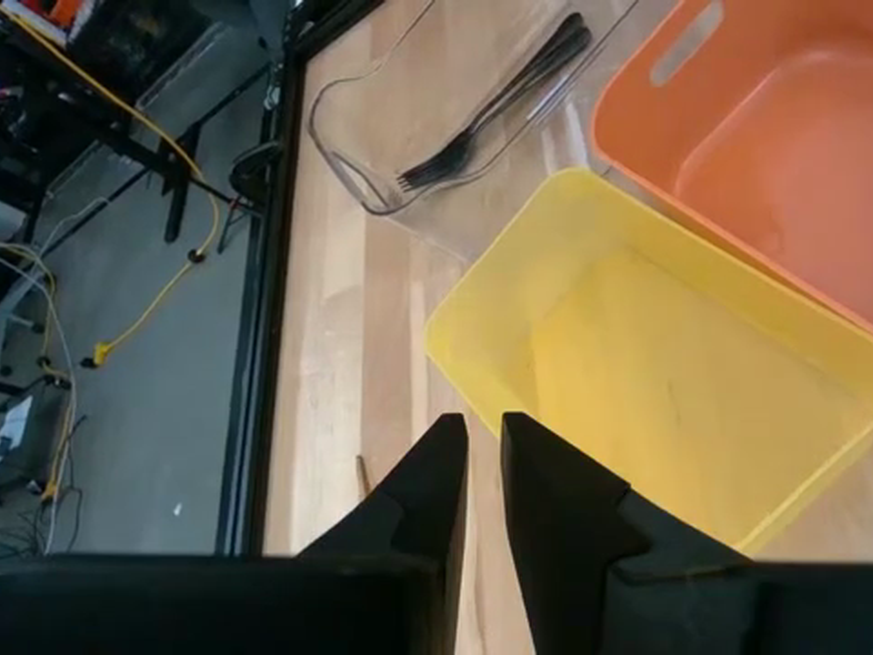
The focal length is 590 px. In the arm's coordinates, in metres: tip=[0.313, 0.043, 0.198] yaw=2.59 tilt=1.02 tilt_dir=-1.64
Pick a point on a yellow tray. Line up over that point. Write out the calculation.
Yellow tray: pixel (608, 330)
Where the gripper would land: (737, 563)
Offset right in the image ≈ -0.038 m
Offset up in the image ≈ 0.128 m
Image right, in the arm's axes = (cos(yaw), sin(yaw)) = (cos(2.59), sin(2.59)) = (-0.852, 0.524)
Image up, in the arm's axes = (-sin(yaw), cos(yaw)) = (-0.524, -0.852)
Move = offset right * image right + offset up * image up = -0.038 * (-0.852, 0.524) + 0.128 * (-0.524, -0.852) = (-0.035, -0.129) m
Goal = tip + move = (0.313, 0.043) + (-0.035, -0.129) = (0.278, -0.086) m
Length of the move = sqrt((-0.035)^2 + (-0.129)^2) = 0.134 m
Already lined up (within 0.02 m)? 0.134 >= 0.02, so no
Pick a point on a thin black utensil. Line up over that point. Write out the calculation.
Thin black utensil: pixel (568, 44)
Where the gripper would land: (737, 563)
Offset right in the image ≈ -0.027 m
Offset up in the image ≈ 0.360 m
Image right, in the arm's axes = (cos(yaw), sin(yaw)) = (cos(2.59), sin(2.59)) = (-0.852, 0.524)
Image up, in the arm's axes = (-sin(yaw), cos(yaw)) = (-0.524, -0.852)
Move = offset right * image right + offset up * image up = -0.027 * (-0.852, 0.524) + 0.360 * (-0.524, -0.852) = (-0.166, -0.321) m
Goal = tip + move = (0.313, 0.043) + (-0.166, -0.321) = (0.147, -0.278) m
Length of the move = sqrt((-0.166)^2 + (-0.321)^2) = 0.361 m
Already lined up (within 0.02 m)? 0.361 >= 0.02, so no
